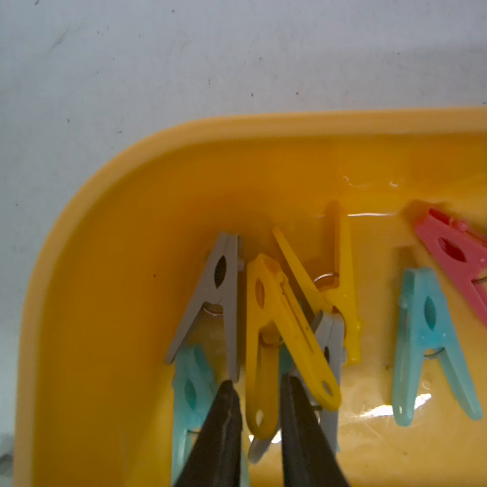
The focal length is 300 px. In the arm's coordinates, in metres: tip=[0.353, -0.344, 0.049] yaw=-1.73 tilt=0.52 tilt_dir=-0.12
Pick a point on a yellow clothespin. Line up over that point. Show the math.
Yellow clothespin: at (266, 323)
Spot straight below the gripper: (250, 389)
Gap right in the image: about 0.006 m
Gap up in the image: about 0.017 m
Image right, in the arm's axes = (cos(yaw), sin(yaw)) = (cos(-1.73), sin(-1.73)) = (-0.159, -0.987)
Image up, in the arm's axes = (-sin(yaw), cos(yaw)) = (0.987, -0.159)
Move = gap right * image right + gap up * image up = 0.006 * (-0.159, -0.987) + 0.017 * (0.987, -0.159) = (0.016, -0.009) m
Target = tip + move = (0.353, -0.344) + (0.016, -0.009) = (0.369, -0.353) m
Distance to move = sqrt(0.016^2 + (-0.009)^2) = 0.018 m
Lined up already (within 0.02 m)? 0.018 < 0.02, so yes
